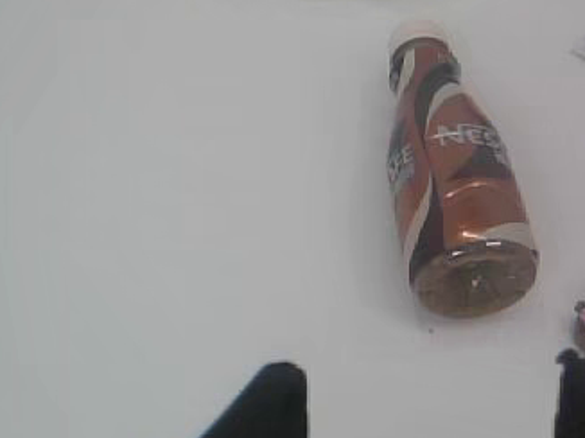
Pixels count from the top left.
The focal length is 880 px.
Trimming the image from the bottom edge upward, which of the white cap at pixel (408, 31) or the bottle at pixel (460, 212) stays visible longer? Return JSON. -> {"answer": "the white cap"}
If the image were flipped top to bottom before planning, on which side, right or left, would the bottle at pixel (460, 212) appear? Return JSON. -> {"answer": "right"}
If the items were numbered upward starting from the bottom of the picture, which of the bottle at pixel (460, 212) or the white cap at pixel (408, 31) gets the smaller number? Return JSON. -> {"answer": "the bottle"}
